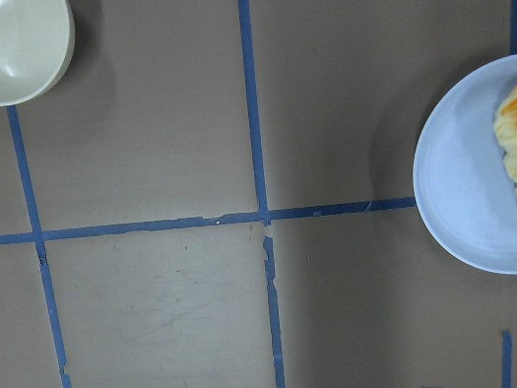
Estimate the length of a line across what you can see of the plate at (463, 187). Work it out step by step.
Actual span ≈ 18.5 cm
Edges: (482, 67), (482, 268)
Span in the image = 268 − 67 = 201 px
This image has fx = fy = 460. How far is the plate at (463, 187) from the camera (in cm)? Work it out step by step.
Depth = focal length × actual span / span in the image = 460 × 18.5 / 201 = 42.3 cm
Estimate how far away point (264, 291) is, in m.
0.479
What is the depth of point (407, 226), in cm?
45.8
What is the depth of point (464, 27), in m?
0.416
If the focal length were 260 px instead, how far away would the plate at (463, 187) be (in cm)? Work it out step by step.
Depth = focal length × actual span / span in the image = 260 × 18.5 / 201 = 23.9 cm
